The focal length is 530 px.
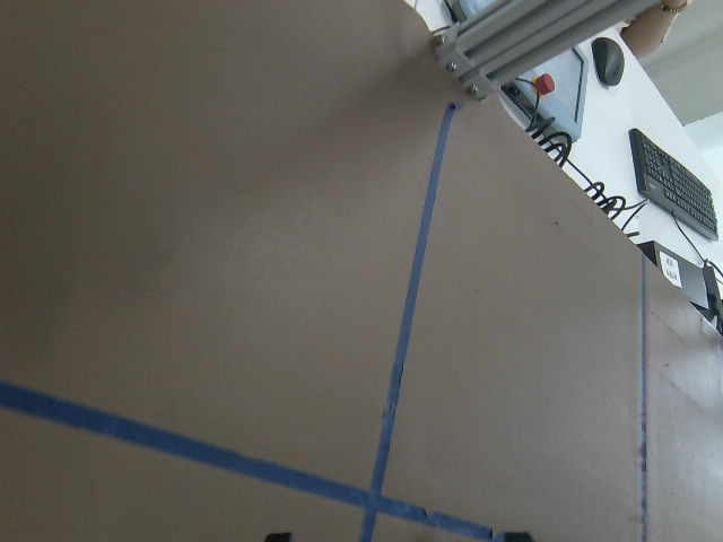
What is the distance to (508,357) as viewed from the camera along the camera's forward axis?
0.459 m

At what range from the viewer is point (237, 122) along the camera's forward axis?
322 mm

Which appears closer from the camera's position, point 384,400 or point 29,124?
point 29,124

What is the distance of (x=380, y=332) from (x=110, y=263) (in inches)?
7.04

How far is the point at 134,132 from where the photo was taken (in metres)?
0.278

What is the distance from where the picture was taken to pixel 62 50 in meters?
0.262

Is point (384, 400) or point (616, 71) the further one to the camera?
point (616, 71)

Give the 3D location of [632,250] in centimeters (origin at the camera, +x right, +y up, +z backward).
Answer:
(35.8, 3.2, -69.7)

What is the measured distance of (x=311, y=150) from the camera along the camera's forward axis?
0.357 metres

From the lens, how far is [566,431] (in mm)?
497

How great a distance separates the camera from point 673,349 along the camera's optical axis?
724mm

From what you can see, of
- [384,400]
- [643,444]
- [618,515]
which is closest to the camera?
[384,400]

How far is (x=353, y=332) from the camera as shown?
1.142ft

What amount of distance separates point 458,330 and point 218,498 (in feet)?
0.741

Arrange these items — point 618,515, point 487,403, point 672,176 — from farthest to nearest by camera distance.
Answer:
1. point 672,176
2. point 618,515
3. point 487,403

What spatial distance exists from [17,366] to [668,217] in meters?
1.175

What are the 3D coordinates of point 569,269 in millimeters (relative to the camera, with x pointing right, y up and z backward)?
(225, 5, -569)

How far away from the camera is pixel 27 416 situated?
0.220m

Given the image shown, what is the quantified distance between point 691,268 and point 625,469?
54.2 centimetres

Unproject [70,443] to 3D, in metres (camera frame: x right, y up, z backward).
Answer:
(-0.127, -0.074, -0.228)

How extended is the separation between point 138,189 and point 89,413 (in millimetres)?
113

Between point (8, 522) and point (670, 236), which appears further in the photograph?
point (670, 236)

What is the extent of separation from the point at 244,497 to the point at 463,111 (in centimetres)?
38.0
